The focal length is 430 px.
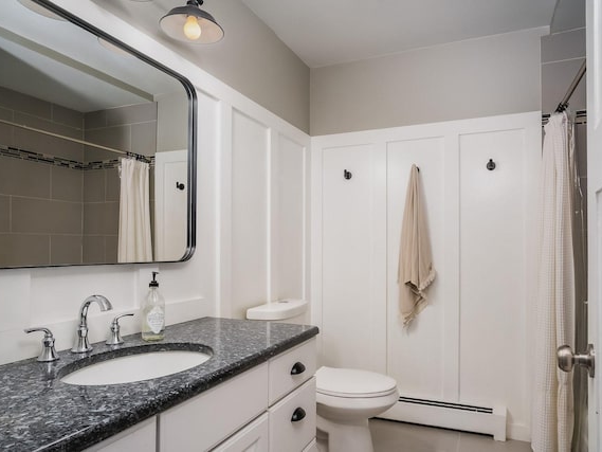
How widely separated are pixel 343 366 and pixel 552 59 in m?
2.34

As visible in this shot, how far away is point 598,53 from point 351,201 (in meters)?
2.18

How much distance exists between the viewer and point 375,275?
9.48 ft

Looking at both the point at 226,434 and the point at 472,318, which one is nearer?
the point at 226,434

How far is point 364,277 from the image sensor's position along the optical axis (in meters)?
2.93

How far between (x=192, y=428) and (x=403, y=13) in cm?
233

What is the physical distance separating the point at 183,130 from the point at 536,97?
2074mm

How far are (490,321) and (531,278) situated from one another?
13.8 inches

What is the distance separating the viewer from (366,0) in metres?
2.28

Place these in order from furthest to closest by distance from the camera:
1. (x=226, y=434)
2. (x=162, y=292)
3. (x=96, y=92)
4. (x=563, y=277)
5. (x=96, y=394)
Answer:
(x=563, y=277), (x=162, y=292), (x=96, y=92), (x=226, y=434), (x=96, y=394)

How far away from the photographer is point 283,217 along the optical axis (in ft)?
8.88

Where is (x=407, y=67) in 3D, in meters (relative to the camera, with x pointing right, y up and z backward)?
(0.71, 1.06, -2.84)

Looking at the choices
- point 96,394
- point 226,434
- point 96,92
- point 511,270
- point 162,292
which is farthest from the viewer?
point 511,270

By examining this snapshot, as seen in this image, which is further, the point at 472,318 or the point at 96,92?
the point at 472,318

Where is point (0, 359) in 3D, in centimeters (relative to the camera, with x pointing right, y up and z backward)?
(-80, -35, -115)

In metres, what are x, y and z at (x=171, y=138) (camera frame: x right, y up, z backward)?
(-0.53, 0.36, -1.76)

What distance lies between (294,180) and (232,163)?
30.7 inches

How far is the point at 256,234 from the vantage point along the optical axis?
2.38 metres

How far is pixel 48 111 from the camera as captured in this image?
1.29 metres

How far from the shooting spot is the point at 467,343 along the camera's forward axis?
2.64m

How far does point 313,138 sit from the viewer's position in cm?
311

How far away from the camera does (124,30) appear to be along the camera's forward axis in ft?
5.04

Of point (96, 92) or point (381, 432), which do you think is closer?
point (96, 92)
